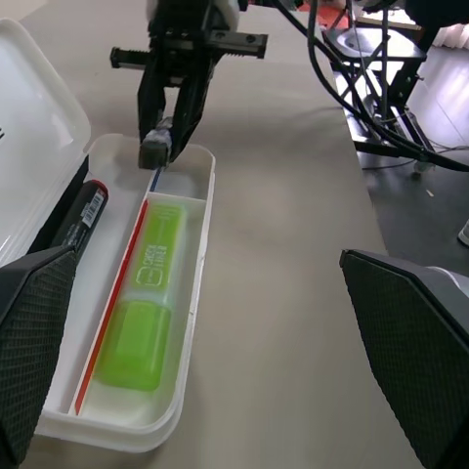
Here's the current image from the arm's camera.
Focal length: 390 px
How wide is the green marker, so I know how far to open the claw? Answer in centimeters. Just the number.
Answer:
2.6
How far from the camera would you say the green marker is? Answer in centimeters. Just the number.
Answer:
15.2
